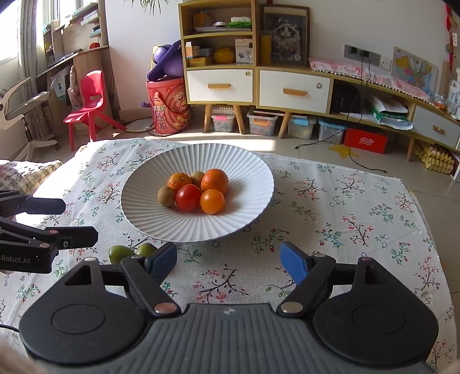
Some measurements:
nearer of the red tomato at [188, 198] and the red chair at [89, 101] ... the red tomato
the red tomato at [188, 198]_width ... 3 cm
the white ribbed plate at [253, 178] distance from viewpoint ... 30 cm
